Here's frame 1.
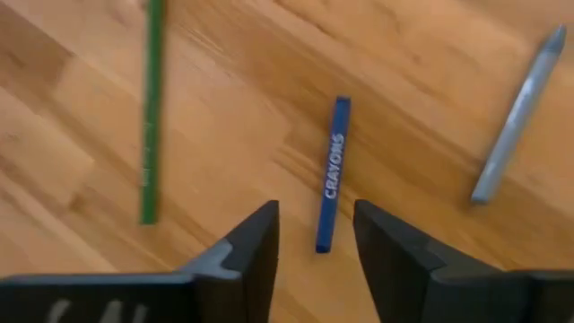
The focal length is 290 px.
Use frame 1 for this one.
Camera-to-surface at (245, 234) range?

3.0 inches

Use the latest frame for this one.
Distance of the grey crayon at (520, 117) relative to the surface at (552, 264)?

2.8 inches

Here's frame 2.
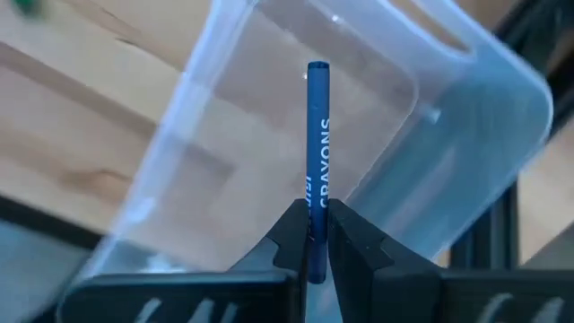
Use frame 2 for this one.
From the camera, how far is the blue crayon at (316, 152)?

3.4 inches

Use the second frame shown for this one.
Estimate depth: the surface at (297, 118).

7.3 inches

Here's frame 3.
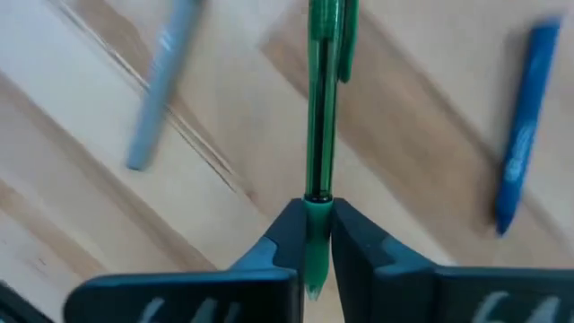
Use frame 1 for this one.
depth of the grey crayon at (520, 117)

5.4 inches

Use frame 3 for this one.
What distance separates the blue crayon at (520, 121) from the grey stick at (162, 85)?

5.9 inches

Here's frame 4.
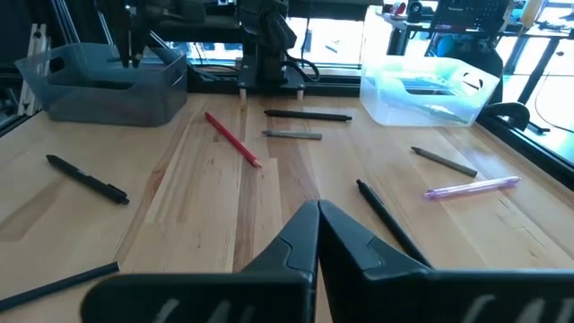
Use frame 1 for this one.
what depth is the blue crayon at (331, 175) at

5.8 inches

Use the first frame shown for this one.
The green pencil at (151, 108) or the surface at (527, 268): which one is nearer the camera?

the surface at (527, 268)

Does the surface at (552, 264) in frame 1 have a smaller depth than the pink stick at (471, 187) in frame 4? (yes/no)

yes

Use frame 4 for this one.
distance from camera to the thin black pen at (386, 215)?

11.6 inches

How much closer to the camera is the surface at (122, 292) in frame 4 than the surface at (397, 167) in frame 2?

6.7 inches

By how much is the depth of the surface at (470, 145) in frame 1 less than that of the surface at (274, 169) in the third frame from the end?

2.3 inches

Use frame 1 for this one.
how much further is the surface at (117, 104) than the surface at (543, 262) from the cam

1.3 inches

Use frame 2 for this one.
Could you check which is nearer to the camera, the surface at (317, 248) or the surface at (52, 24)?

the surface at (317, 248)

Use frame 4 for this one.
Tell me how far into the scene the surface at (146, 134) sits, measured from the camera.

16.2 inches

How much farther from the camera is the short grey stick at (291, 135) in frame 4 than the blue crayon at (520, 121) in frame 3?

12.3 inches

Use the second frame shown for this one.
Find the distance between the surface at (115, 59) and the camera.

6.2 inches

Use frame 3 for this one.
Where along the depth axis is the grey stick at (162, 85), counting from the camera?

4.8 inches

